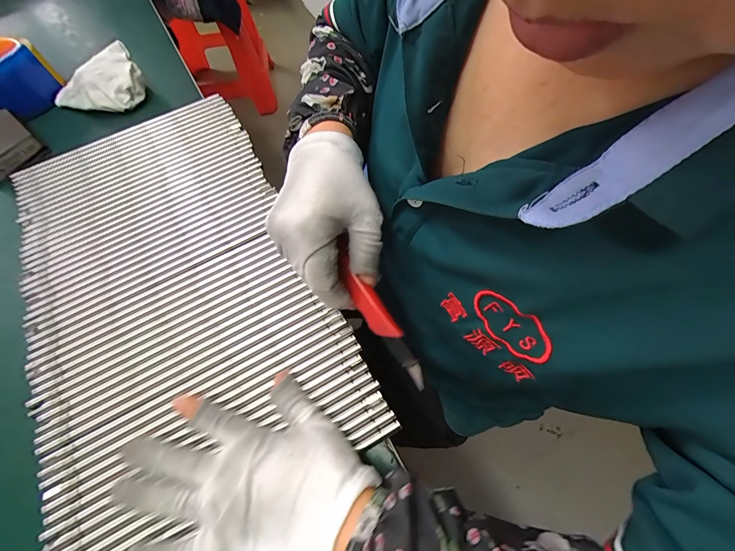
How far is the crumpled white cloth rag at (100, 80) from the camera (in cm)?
40.3
